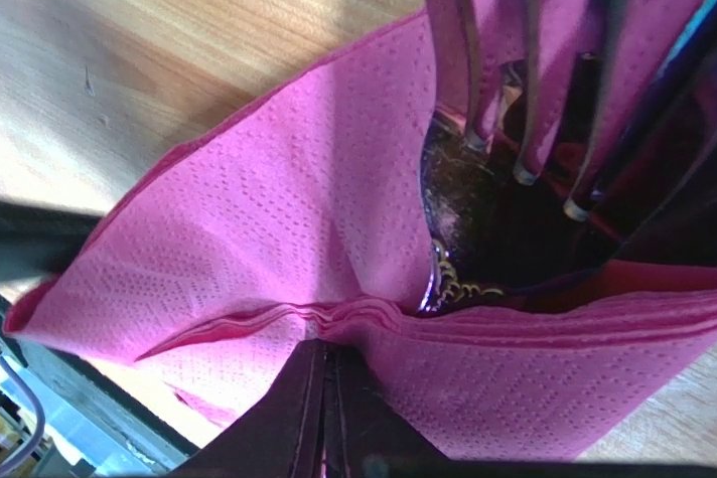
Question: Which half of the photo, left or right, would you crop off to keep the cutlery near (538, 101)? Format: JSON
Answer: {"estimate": "left"}

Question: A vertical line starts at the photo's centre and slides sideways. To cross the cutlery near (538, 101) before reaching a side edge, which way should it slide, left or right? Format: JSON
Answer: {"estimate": "right"}

